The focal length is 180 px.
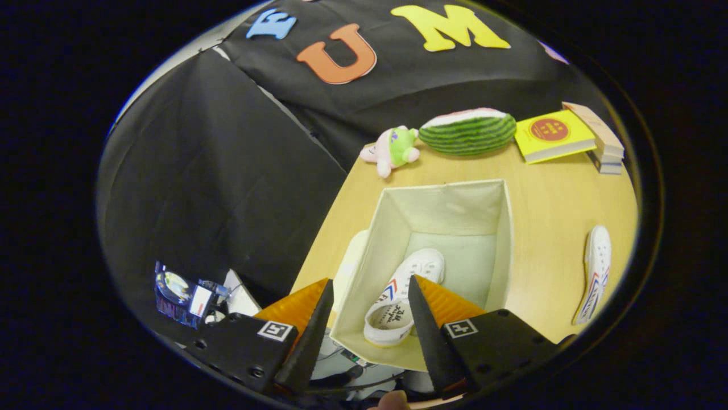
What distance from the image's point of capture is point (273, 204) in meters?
0.789

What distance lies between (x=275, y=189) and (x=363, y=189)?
17.58 inches

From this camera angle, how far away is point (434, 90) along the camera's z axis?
501 millimetres

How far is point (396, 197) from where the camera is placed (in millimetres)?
298

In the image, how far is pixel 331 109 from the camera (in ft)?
2.209

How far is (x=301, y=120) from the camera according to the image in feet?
2.477

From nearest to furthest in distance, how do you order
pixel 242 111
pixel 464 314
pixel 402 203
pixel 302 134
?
pixel 464 314
pixel 402 203
pixel 242 111
pixel 302 134

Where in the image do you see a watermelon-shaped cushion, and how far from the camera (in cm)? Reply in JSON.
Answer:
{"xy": [467, 132], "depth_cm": 38.4}

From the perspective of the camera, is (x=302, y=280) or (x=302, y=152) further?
(x=302, y=152)

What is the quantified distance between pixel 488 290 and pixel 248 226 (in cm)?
91.6

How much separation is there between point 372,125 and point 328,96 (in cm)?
24.5

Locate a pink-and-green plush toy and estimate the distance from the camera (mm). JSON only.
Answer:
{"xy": [393, 149], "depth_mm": 519}

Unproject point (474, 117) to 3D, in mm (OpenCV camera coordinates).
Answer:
(273, -268, 358)

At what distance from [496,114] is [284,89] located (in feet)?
2.752

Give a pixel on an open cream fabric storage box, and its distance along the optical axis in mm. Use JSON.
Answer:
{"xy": [506, 228], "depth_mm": 186}

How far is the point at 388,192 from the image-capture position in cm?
28.8

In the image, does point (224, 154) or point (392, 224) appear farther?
point (224, 154)

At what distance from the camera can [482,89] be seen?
41.9 centimetres

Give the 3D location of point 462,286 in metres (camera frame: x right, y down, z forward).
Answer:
(0.171, 0.165, 0.273)

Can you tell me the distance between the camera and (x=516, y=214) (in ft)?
0.990
